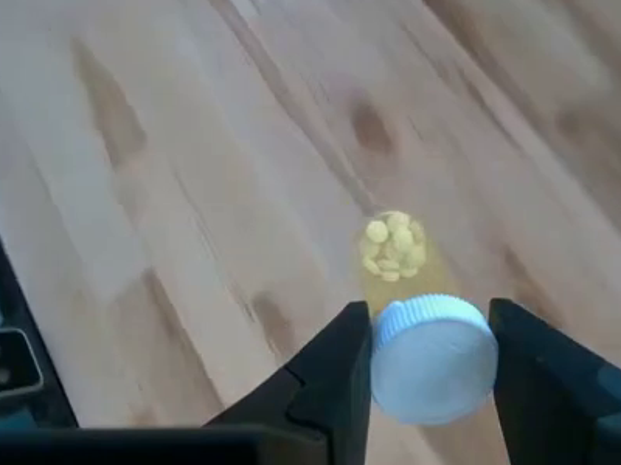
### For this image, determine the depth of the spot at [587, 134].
Maybe 0.228 m.

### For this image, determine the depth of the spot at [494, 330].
Maybe 0.090 m.

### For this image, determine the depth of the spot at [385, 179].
Maybe 0.269 m.

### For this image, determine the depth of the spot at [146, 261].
Maybe 0.328 m.

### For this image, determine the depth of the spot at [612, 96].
Maybe 0.225 m.

